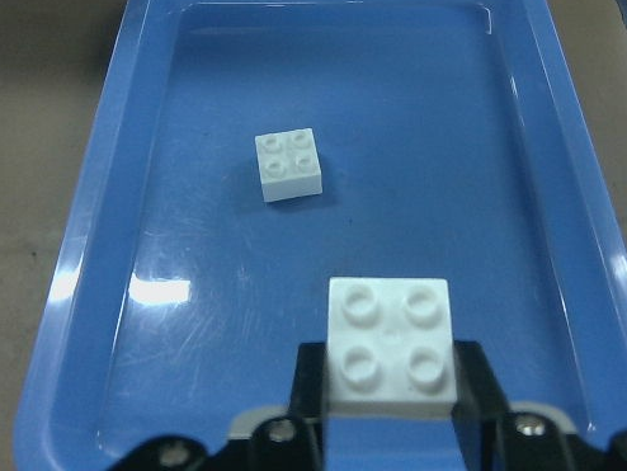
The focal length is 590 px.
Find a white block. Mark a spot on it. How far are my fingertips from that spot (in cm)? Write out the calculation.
Where the fingertips would meet: at (388, 378), depth ≈ 16.0 cm
White block: at (389, 347), depth ≈ 14.8 cm
Ahead = object depth - fingertip depth = 14.8 - 16.0 = -1.2 cm
Right of the fingertips ≈ -0.1 cm
Down from the fingertips ≈ -1.2 cm
Distance = sqrt(ahead^2 + right^2 + down^2) = sqrt((-1.2)^2 + (-0.1)^2 + (-1.2)^2) = 1.7 cm
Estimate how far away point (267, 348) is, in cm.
27.9
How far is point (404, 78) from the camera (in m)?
0.379
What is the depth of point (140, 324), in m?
0.285
